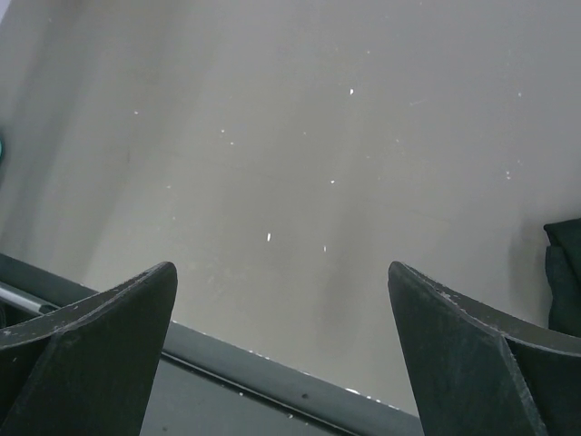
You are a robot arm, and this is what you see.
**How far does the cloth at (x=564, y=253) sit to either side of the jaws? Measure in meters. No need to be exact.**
0.22 meters to the right.

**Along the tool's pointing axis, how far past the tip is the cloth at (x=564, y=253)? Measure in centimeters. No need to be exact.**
7 centimeters.

